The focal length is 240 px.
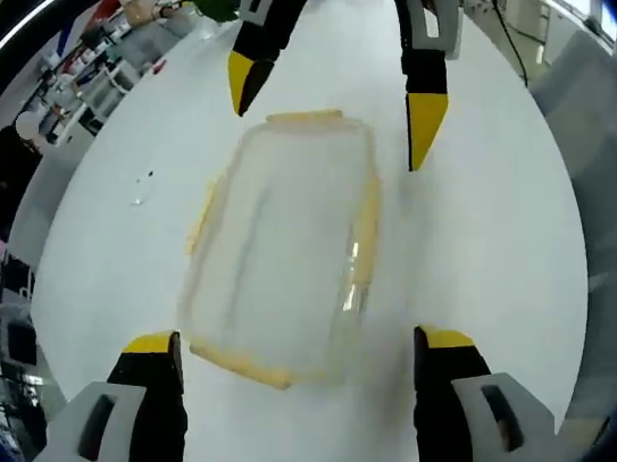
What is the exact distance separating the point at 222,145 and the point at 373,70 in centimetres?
24.0

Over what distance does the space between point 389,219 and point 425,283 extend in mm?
62

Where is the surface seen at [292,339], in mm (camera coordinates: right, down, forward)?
(-12, 86, 177)

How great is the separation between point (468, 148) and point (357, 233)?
0.154 metres

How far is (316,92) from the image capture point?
28.7cm

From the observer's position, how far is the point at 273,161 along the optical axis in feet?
0.832

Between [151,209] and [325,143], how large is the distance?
0.247 meters

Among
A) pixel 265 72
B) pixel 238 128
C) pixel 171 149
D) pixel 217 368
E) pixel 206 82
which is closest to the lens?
pixel 265 72

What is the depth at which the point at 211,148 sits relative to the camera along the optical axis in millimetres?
295

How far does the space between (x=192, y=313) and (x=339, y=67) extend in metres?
0.378

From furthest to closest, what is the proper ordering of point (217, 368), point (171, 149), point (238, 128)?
point (171, 149) → point (238, 128) → point (217, 368)

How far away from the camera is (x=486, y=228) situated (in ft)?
0.553

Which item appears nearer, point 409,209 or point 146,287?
point 409,209

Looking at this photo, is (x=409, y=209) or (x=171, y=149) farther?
(x=171, y=149)

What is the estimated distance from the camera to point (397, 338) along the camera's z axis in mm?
158

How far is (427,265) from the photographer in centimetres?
17.4

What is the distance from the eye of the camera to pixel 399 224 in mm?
192

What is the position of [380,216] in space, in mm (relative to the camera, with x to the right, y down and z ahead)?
(61, -12, 199)

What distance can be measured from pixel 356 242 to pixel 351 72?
0.257 m

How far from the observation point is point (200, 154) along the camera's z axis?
0.970 ft

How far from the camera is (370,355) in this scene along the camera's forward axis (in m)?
0.158

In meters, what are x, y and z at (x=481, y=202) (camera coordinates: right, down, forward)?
(0.158, -0.024, 0.178)

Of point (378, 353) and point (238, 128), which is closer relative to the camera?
point (378, 353)
